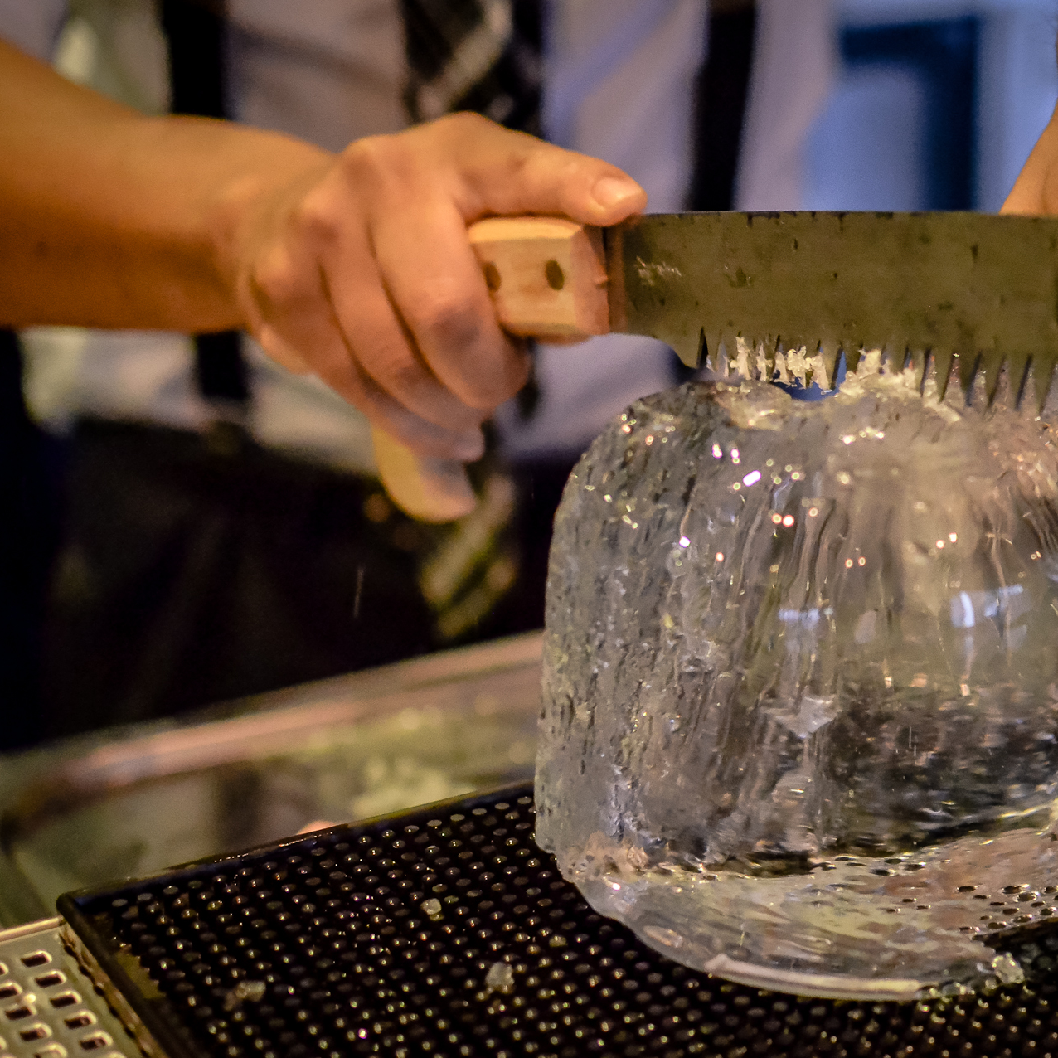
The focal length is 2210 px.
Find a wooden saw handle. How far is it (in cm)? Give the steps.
Position in the image: (525, 305)
Edges: (405, 510), (574, 224)
Size in the image = √((574 − 405)² + (510 − 224)²) = 332 px
Real size ≈ 9.6 cm
Depth = focal length × real size ÷ size in the image = 2210 × 9.6 ÷ 332 = 63.9 cm
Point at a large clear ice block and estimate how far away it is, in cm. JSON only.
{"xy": [968, 681], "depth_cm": 59.7}
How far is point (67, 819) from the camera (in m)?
0.74
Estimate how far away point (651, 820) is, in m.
0.61
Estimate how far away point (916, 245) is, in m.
0.58
